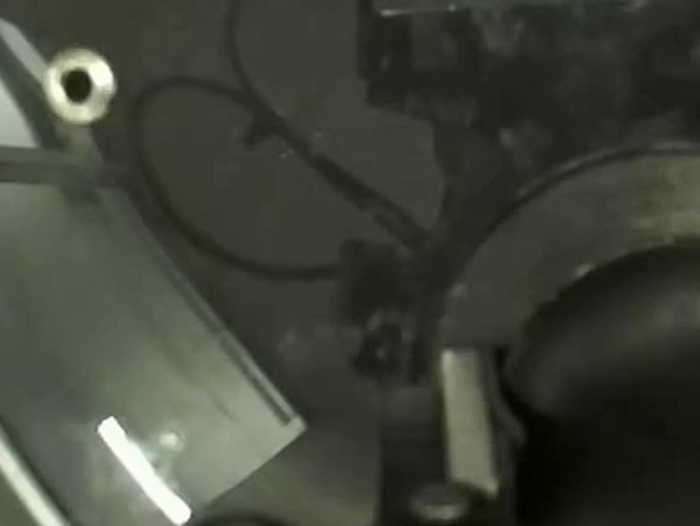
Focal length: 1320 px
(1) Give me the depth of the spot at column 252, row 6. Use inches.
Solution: ~7.2 inches.
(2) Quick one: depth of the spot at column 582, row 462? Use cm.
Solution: ~14.7 centimetres.
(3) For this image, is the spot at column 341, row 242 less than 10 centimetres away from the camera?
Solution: No.
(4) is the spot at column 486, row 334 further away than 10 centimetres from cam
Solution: Yes.
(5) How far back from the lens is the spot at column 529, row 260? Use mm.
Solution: ~155 millimetres.
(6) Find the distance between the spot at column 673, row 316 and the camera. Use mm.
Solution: ~142 millimetres.
